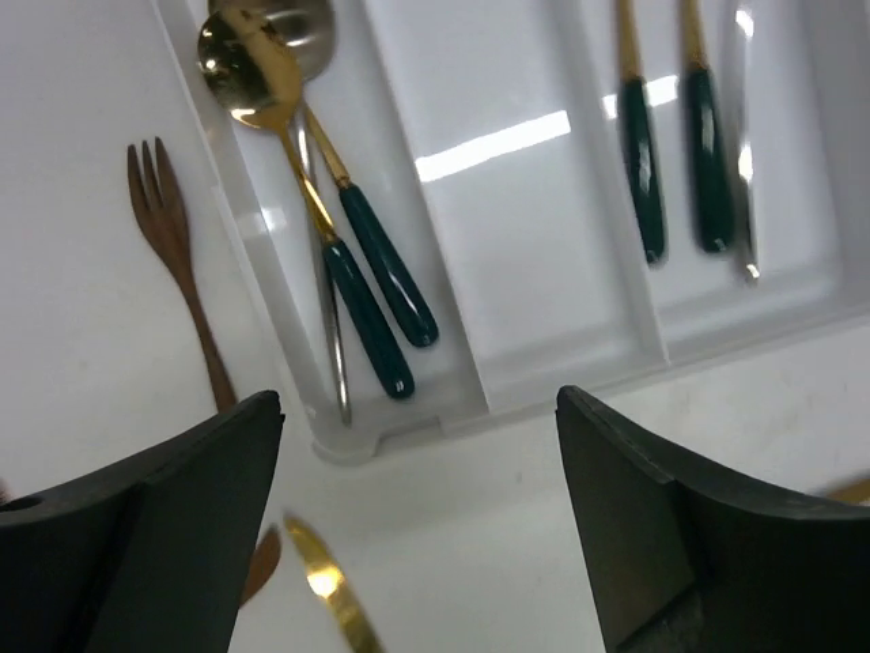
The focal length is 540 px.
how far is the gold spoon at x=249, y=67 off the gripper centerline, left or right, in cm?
left by 6.9
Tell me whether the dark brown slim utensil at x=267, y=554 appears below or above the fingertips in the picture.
Below
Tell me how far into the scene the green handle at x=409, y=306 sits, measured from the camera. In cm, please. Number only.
24.8
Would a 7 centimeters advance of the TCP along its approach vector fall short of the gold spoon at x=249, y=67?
Yes
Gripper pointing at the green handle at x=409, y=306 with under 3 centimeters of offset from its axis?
No
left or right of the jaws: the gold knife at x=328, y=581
left
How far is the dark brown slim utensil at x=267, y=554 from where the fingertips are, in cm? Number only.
20.0
